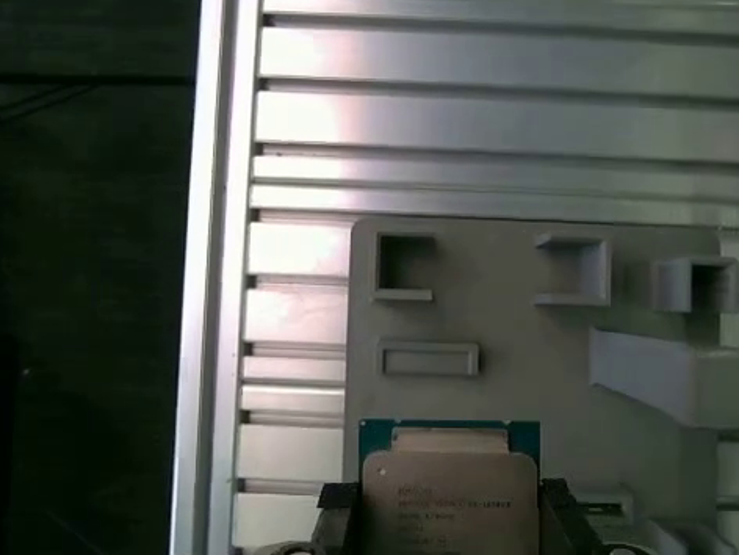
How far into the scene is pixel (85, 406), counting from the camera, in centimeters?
I'd say 124.7 cm.
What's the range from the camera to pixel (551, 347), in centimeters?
Roughly 35.6 cm from the viewpoint.
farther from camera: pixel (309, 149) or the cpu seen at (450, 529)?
Pixel (309, 149), it's more distant.
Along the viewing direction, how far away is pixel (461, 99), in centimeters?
It's roughly 37.1 cm from the lens.
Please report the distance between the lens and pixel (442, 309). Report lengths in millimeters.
The camera is 360 mm from pixel (442, 309).
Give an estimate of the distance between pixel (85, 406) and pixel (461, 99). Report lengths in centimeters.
Roughly 112.5 cm.
